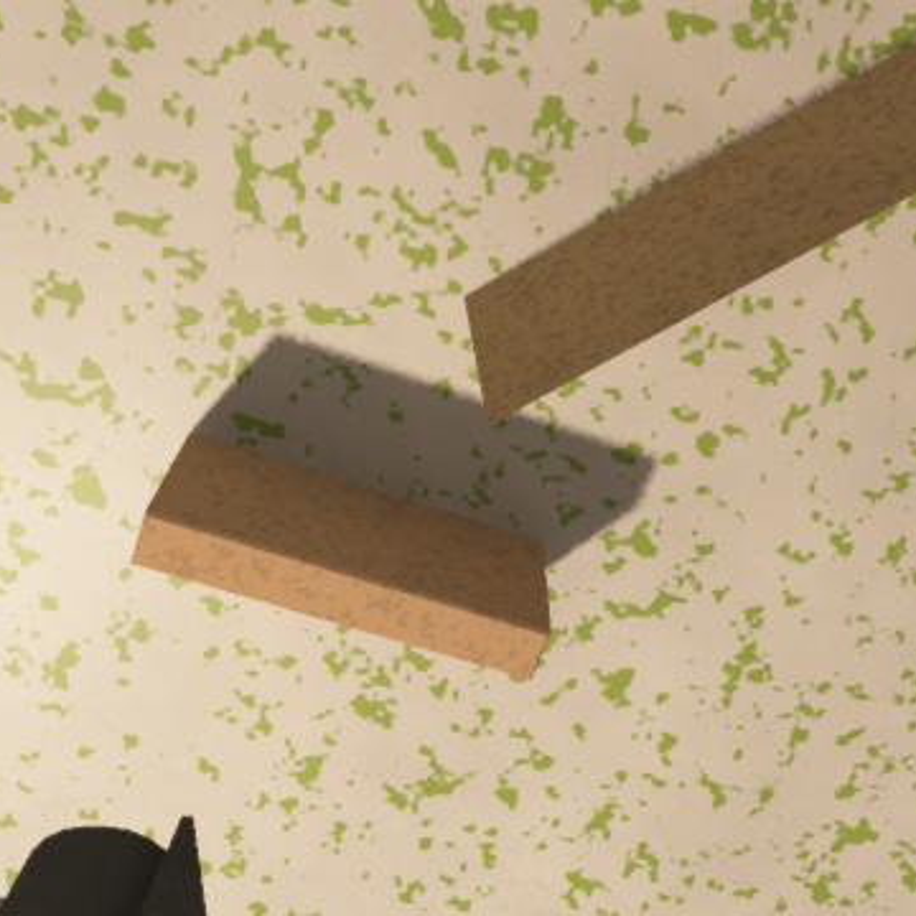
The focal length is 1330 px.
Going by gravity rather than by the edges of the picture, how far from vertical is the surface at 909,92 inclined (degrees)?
10°
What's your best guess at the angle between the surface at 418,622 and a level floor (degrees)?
0°
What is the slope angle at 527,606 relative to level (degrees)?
90°
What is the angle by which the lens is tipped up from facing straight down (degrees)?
22°
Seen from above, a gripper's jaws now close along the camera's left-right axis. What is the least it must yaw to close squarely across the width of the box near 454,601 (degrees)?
74°
